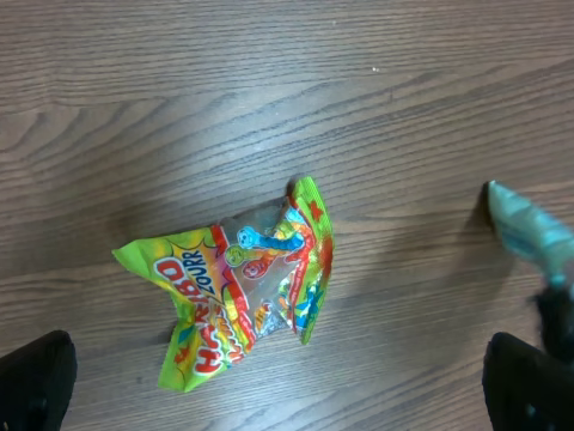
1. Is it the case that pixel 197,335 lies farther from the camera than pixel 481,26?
No.
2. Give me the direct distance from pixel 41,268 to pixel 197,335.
Around 137 mm.
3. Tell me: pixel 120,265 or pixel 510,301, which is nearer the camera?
Pixel 120,265.
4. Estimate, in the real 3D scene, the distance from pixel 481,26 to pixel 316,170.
Around 203 mm.
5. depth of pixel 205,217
Around 324 mm.
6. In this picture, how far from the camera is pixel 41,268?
Around 300 mm.
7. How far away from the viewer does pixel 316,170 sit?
Around 340 mm.
